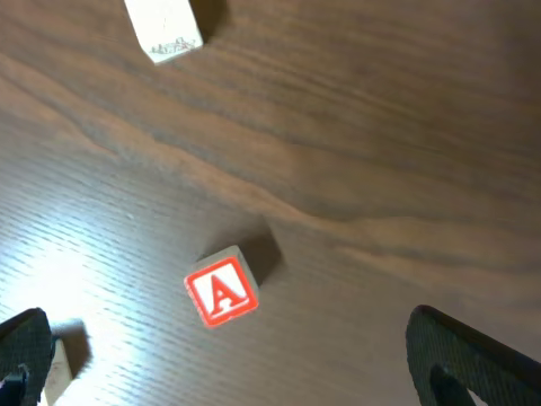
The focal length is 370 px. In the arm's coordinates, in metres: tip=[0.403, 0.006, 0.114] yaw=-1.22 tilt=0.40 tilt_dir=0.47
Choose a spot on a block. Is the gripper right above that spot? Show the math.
Block: pixel (222, 288)
Where the gripper would land: (233, 264)
Gap right in the picture ≈ -0.006 m
Gap up in the picture ≈ -0.013 m
Picture right, in the arm's axes = (cos(yaw), sin(yaw)) = (cos(-1.22), sin(-1.22)) = (0.344, -0.939)
Picture up, in the arm's axes = (-sin(yaw), cos(yaw)) = (0.939, 0.344)
Move = gap right * picture right + gap up * picture up = -0.006 * (0.344, -0.939) + (-0.013) * (0.939, 0.344) = (-0.014, 0.001) m
Goal = tip + move = (0.403, 0.006) + (-0.014, 0.001) = (0.389, 0.007) m
Distance to move = sqrt((-0.014)^2 + 0.001^2) = 0.014 m
Lined up (within 0.02 m)? 0.014 < 0.02, so yes
